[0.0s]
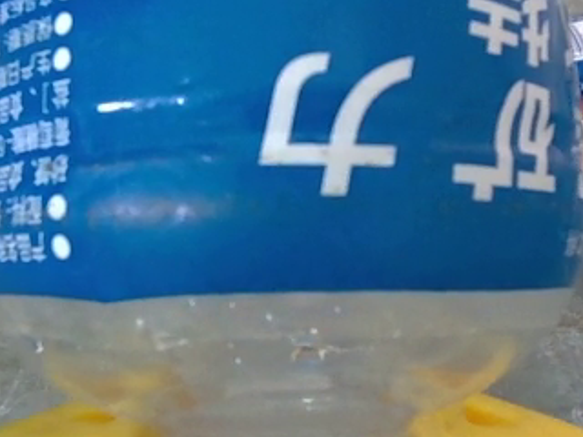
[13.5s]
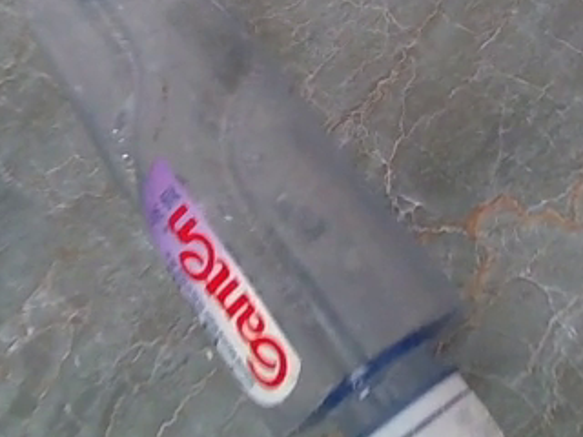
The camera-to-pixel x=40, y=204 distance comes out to 242 millimetres.
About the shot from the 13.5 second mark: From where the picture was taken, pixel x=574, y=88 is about 203 millimetres away.
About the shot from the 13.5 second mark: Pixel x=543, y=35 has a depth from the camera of 209 millimetres.
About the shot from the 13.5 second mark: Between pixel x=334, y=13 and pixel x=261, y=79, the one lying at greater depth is pixel x=334, y=13.
